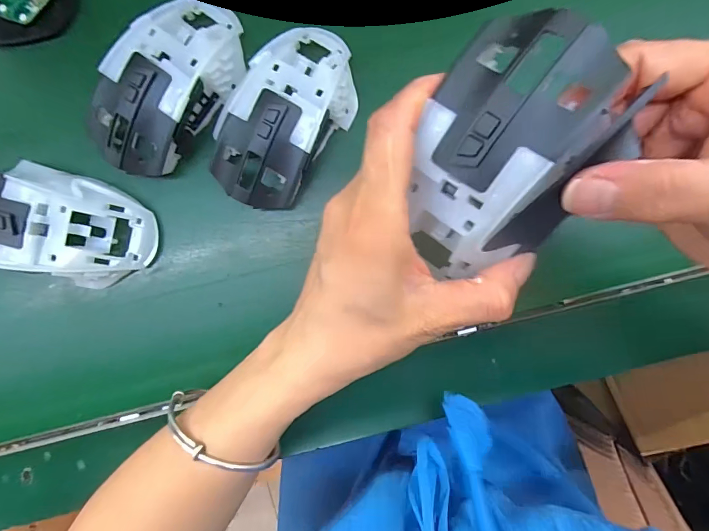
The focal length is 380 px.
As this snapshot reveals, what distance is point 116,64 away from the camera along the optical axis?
0.21m

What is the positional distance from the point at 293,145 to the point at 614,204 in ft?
0.52

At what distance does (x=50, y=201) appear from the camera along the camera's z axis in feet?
0.71

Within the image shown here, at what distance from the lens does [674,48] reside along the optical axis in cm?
13.0

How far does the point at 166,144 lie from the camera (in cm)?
22.4

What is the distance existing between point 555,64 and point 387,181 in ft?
0.23

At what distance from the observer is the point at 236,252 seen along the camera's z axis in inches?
9.92

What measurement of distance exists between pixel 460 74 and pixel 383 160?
1.79 inches

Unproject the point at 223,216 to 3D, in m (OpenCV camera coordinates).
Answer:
(-0.085, -0.032, 0.249)

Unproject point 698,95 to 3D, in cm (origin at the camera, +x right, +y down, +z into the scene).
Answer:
(12.0, -5.9, 13.3)

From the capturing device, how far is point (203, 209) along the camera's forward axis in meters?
0.25

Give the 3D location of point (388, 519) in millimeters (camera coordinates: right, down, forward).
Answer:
(18, 133, 199)

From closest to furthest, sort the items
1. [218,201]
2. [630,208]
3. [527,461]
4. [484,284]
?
1. [630,208]
2. [484,284]
3. [218,201]
4. [527,461]

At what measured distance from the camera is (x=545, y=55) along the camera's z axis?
13.3 centimetres

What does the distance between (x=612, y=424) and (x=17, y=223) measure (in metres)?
0.52

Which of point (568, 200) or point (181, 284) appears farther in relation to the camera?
point (181, 284)

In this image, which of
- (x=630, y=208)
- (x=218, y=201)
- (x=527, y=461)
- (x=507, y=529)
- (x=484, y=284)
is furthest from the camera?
(x=527, y=461)

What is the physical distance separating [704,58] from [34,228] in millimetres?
312

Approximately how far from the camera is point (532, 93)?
0.437 feet

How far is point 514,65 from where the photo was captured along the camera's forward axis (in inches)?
5.38

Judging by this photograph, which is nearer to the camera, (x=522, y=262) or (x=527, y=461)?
(x=522, y=262)

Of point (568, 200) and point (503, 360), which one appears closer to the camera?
point (568, 200)

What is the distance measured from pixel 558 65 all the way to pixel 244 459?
0.21 m
